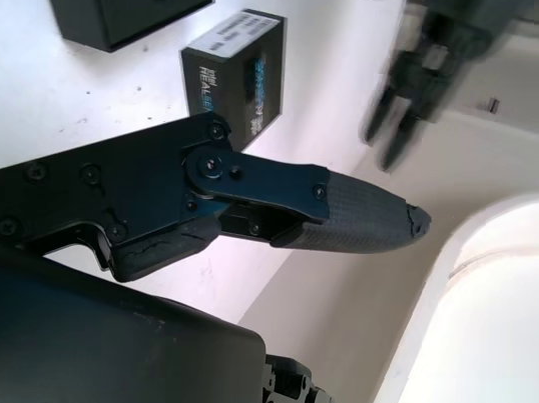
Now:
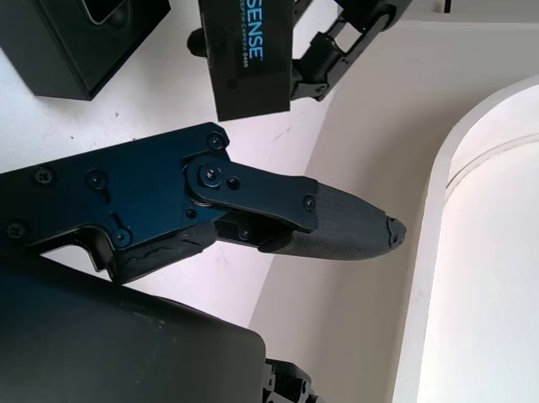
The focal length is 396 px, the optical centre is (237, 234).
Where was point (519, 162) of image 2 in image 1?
[530, 269]
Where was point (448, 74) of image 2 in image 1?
[479, 168]
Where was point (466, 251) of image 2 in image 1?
[455, 341]
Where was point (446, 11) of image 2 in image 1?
[492, 111]
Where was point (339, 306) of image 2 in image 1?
[313, 359]
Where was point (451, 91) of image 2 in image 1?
[479, 184]
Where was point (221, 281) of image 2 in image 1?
[201, 294]
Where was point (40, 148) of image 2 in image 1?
[54, 91]
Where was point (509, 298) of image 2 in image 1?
[488, 401]
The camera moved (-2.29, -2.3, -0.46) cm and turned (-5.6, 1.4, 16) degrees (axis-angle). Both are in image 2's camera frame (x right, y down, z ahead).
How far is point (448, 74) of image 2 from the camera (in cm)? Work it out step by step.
Same point in image 1: (479, 168)
Lens distortion: small
Without the rotation = (479, 168) rotated by (5.6, -1.4, -16) degrees = (440, 65)
Parallax in y = 65 - 74 = -9 px, too small to triangulate
Depth by eye ~ 107.3 cm
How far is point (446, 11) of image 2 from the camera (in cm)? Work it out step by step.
Same point in image 1: (492, 111)
Lens distortion: small
Without the rotation = (492, 111) rotated by (5.6, -1.4, -16) degrees = (439, 2)
Parallax in y = 2 - 11 = -9 px, too small to triangulate
Depth by eye ~ 126.7 cm
